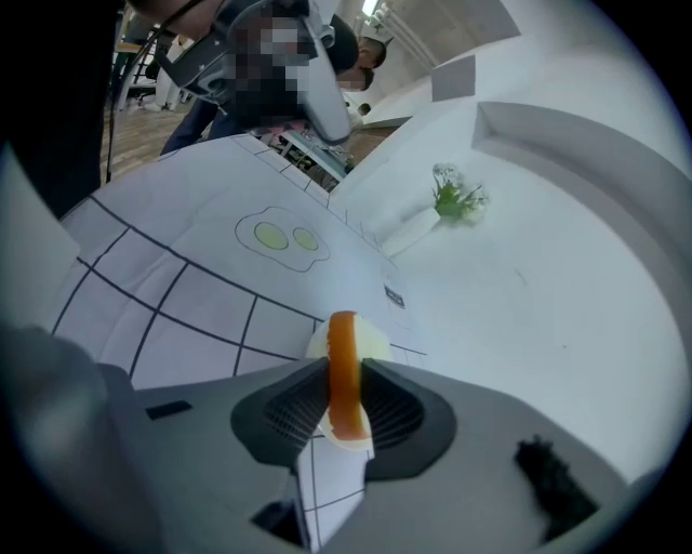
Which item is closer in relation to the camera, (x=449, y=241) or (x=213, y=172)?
(x=213, y=172)

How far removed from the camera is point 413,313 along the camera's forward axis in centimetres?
43.0

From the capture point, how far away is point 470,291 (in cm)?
34.6

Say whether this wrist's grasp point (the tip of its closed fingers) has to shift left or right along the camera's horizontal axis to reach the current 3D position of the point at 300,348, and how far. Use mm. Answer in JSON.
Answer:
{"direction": "left", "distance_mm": 40}

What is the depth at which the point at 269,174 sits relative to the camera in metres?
0.282

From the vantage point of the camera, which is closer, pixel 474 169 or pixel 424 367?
pixel 424 367

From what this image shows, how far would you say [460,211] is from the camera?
16.33 inches

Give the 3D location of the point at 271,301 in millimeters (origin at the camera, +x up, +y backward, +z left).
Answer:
(-25, -157, 77)

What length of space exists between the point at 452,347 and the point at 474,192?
0.420 meters

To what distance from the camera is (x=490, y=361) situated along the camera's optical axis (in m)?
0.249

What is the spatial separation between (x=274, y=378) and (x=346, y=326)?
60 mm

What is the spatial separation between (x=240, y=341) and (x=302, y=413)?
0.259 ft

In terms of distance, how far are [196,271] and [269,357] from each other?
100 mm

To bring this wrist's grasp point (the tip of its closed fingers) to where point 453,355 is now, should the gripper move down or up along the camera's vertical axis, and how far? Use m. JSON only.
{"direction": "down", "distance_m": 0.128}

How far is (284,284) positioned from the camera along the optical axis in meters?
0.181

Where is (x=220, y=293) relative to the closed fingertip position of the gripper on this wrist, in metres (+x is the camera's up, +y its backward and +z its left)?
(0.038, -0.015, 0.104)

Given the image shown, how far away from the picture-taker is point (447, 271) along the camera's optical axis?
1.376 ft

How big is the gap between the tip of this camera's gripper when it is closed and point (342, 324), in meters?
0.021

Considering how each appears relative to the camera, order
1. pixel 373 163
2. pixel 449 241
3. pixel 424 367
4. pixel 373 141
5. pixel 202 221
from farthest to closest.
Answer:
pixel 373 141 > pixel 373 163 > pixel 449 241 > pixel 424 367 > pixel 202 221

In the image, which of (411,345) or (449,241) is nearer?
(411,345)

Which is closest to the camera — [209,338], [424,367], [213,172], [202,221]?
[209,338]

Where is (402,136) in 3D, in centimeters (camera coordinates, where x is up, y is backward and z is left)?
(66.0, -61.0, -26.2)

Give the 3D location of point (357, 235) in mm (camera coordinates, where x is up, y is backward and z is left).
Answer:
(114, -443, -28)

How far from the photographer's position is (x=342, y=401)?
9.8cm

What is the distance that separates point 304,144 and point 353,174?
38.6 centimetres

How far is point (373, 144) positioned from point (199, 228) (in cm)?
225.7

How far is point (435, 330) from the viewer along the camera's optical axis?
0.374 meters
